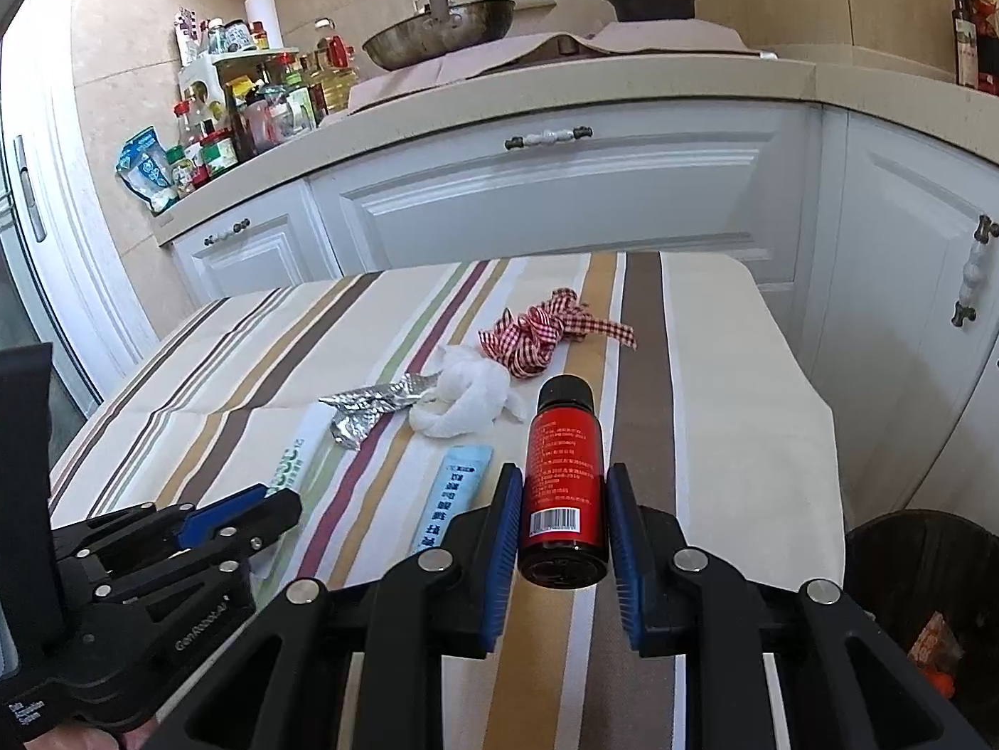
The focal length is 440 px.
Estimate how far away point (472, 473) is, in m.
0.197
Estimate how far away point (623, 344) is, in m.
0.269
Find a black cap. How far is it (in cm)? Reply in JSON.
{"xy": [563, 389], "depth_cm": 14.4}
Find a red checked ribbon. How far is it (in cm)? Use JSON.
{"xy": [523, 341], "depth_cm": 25.0}
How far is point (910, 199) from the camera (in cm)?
36.6
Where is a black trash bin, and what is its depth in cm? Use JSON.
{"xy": [911, 563], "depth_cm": 29.7}
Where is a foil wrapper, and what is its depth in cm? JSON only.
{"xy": [361, 408], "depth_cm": 23.2}
